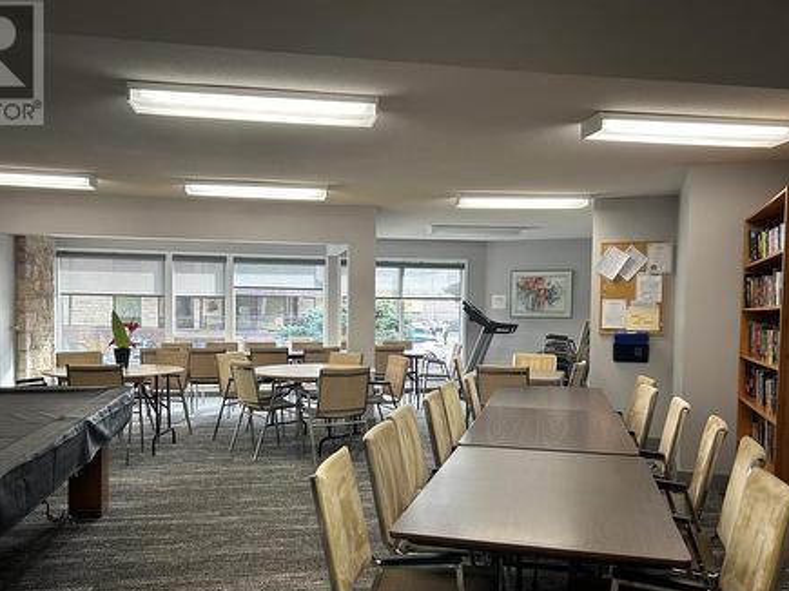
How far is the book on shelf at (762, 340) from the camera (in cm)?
413.3
